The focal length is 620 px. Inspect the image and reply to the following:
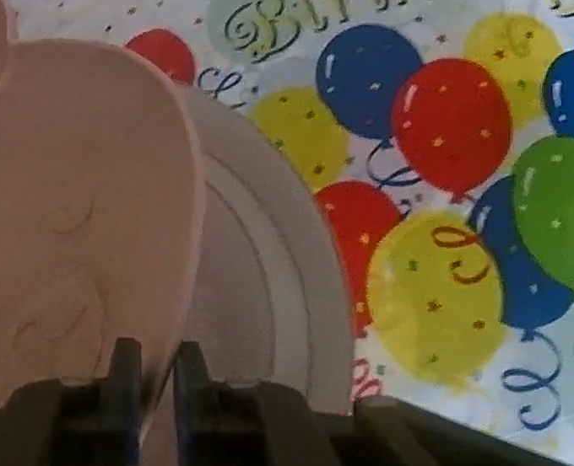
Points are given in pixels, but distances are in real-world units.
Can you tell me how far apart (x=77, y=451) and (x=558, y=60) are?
0.711 feet

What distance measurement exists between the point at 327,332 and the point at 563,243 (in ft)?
0.294

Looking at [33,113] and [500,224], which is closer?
[33,113]

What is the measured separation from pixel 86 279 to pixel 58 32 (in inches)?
6.22

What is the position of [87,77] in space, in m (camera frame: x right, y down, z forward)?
(-0.058, -0.046, 0.176)

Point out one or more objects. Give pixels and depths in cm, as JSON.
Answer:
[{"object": "grey plate", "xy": [272, 242], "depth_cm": 18.8}]

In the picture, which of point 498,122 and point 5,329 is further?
point 498,122

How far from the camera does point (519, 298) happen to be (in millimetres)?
196

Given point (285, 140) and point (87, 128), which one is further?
point (285, 140)

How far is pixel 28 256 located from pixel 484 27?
18.9cm

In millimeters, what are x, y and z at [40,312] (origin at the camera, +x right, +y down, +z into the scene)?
(-72, 24, 174)

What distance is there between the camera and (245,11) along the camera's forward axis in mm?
258

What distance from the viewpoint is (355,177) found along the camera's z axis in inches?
8.75

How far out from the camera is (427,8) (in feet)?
0.793

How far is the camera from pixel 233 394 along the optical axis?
0.100 meters

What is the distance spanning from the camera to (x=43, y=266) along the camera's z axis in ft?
0.583

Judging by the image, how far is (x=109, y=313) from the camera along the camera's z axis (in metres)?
0.165

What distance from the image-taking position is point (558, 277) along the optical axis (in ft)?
0.640
